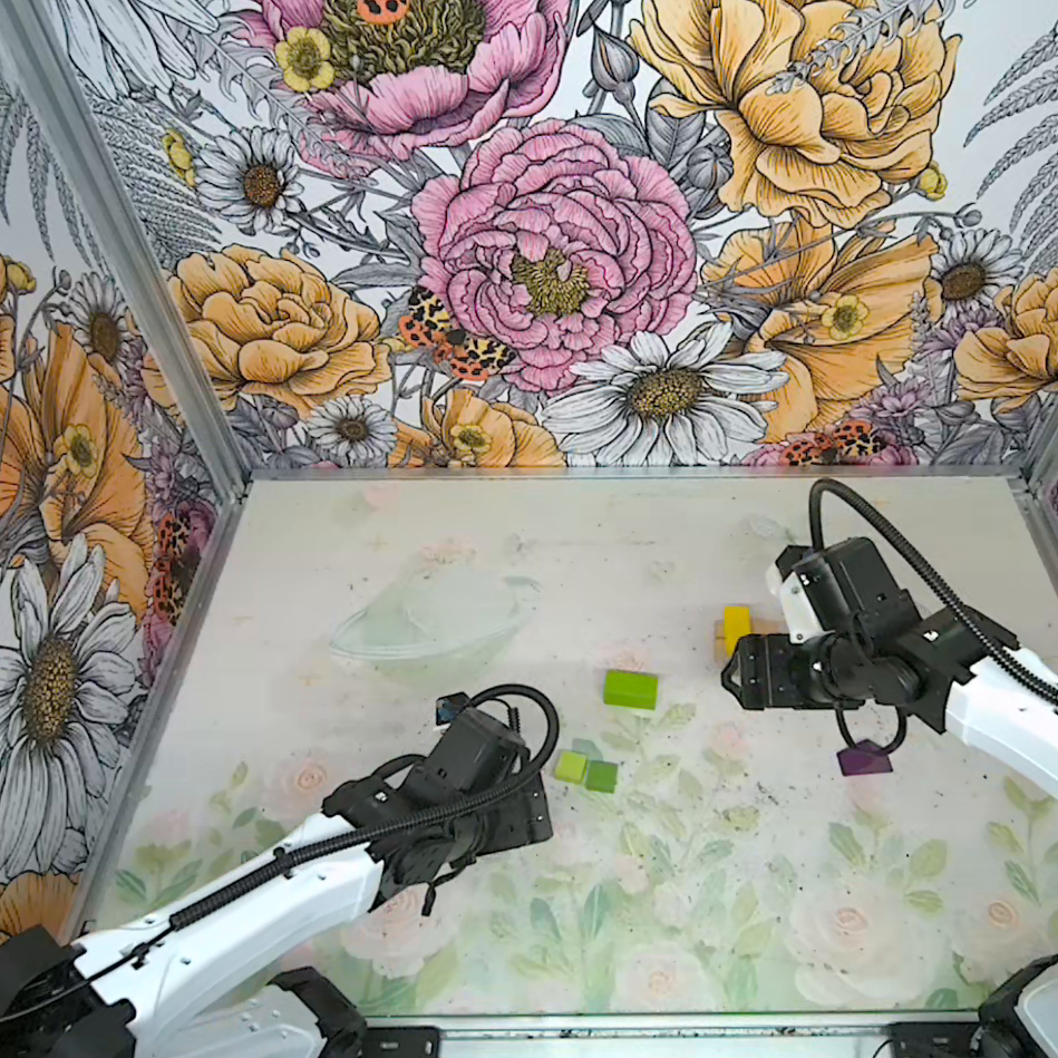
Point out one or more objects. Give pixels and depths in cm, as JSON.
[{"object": "large green block", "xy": [627, 689], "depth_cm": 101.7}]
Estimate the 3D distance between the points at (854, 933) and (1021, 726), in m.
0.408
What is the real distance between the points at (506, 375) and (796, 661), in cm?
60.7
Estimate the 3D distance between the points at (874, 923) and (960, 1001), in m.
0.096
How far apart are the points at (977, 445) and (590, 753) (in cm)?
75.0
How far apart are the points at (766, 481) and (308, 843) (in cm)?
88.9
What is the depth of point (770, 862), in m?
0.881
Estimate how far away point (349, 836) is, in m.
0.572
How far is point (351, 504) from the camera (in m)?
1.218
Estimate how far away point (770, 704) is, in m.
0.727
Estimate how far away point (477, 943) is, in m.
0.829
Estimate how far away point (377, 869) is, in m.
0.568
